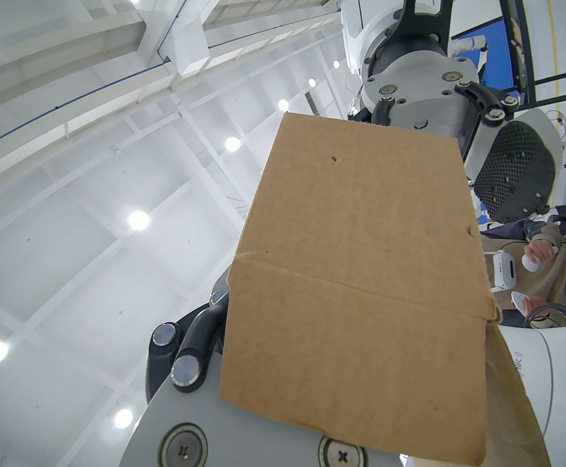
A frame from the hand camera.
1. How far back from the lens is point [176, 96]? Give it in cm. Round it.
421
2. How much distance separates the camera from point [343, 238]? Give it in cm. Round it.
6
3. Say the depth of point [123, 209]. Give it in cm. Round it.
398
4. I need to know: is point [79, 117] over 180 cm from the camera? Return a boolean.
True
